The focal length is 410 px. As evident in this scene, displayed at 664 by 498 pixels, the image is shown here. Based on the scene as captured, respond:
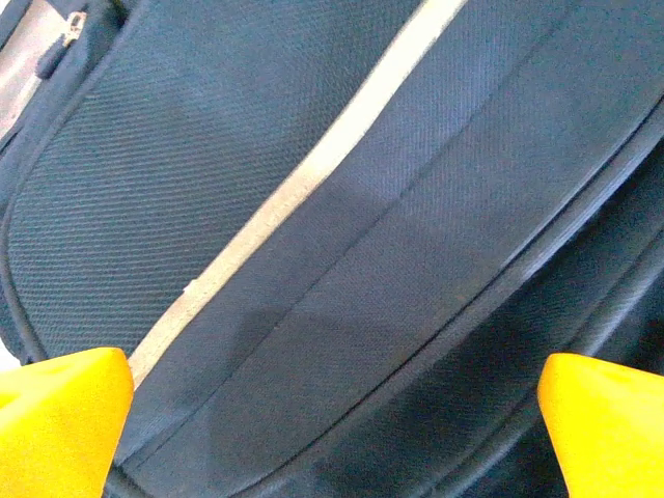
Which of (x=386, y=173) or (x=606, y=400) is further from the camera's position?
(x=386, y=173)

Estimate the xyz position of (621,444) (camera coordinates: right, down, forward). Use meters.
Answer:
(0.050, 0.034, 0.069)

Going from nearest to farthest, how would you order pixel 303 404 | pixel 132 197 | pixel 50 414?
pixel 50 414 → pixel 303 404 → pixel 132 197

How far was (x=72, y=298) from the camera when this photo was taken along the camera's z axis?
0.147 meters

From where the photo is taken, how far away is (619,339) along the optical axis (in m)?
0.103

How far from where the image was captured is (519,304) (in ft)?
0.355

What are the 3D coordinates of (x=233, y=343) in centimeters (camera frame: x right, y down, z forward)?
(-2.9, 2.9, 12.1)

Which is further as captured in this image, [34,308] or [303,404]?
[34,308]

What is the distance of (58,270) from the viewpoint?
0.152 metres

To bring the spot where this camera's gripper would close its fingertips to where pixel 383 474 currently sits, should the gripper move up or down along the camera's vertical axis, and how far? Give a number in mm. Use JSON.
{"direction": "down", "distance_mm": 32}

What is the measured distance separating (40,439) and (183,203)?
3.25 inches

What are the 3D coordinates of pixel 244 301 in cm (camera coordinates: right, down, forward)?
(-2.6, 1.6, 12.1)

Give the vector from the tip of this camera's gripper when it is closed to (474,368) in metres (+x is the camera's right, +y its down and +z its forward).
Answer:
(0.037, 0.003, 0.012)

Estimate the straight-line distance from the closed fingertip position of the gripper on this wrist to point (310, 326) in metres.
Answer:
0.021

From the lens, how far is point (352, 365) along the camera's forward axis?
0.108 metres

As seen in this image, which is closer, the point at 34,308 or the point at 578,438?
the point at 578,438

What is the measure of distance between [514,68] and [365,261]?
63 millimetres

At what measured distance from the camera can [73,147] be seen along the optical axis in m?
0.161

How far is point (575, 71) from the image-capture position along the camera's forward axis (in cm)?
9.8

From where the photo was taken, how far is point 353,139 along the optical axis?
0.118 metres

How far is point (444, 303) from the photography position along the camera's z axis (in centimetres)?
10.3

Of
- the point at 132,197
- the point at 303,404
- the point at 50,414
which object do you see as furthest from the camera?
the point at 132,197

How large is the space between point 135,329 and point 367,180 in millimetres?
91

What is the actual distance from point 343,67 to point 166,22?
7.8 centimetres

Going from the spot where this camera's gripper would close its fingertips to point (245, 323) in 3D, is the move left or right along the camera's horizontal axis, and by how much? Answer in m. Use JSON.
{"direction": "left", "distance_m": 0.026}

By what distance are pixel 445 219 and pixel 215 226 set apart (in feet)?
0.234
